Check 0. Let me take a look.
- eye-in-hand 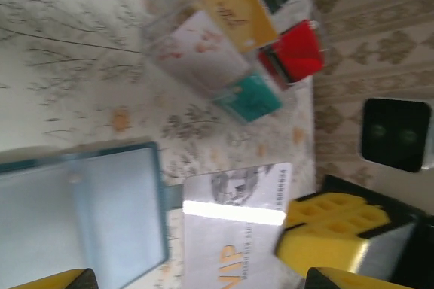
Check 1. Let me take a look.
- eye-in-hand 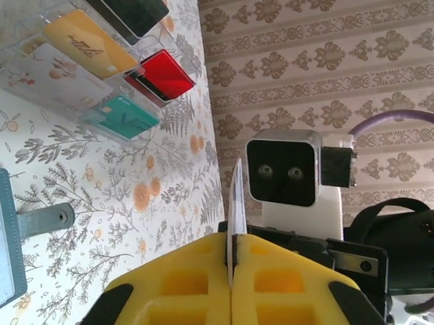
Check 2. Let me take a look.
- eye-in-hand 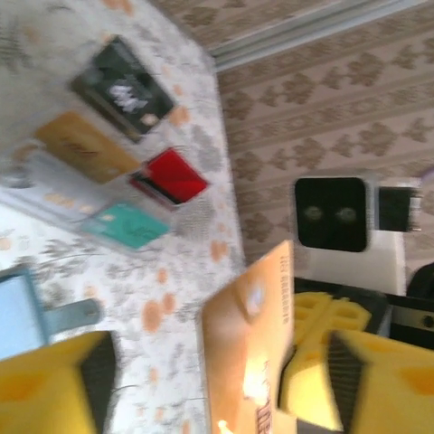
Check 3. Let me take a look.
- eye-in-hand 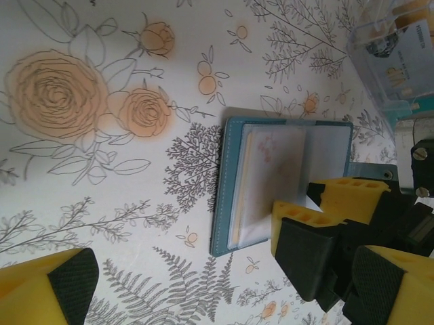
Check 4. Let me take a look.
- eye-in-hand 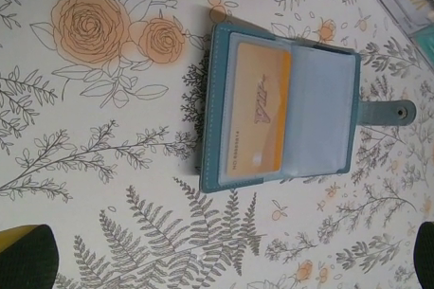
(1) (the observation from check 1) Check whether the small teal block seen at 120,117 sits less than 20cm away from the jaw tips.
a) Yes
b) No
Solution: b
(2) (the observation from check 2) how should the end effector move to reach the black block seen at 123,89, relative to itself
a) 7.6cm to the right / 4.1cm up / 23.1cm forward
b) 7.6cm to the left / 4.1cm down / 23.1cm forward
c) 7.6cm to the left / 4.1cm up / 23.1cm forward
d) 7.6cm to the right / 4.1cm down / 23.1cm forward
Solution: c
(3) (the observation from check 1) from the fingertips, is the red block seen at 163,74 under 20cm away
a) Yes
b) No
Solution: b
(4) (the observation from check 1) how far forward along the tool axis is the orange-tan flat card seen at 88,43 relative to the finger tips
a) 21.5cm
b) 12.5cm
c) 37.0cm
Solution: a
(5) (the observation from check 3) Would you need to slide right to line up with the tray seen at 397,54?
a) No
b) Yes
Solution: b
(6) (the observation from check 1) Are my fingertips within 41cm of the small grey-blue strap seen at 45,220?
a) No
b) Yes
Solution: b
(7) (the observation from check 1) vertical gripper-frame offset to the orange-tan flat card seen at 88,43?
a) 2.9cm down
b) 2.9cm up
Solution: b
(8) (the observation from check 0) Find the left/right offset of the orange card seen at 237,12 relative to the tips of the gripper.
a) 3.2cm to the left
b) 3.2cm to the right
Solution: b
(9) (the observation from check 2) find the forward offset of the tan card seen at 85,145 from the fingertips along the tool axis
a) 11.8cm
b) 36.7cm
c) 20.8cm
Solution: c
